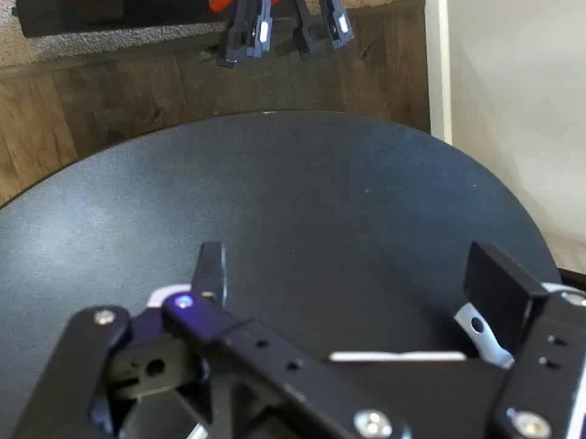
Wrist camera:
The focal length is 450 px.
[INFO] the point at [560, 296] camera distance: 12 cm.
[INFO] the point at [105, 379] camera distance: 9 cm.
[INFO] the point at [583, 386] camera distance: 8 cm.
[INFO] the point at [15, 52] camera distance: 100 cm.
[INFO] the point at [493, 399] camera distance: 8 cm.
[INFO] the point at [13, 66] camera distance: 101 cm.
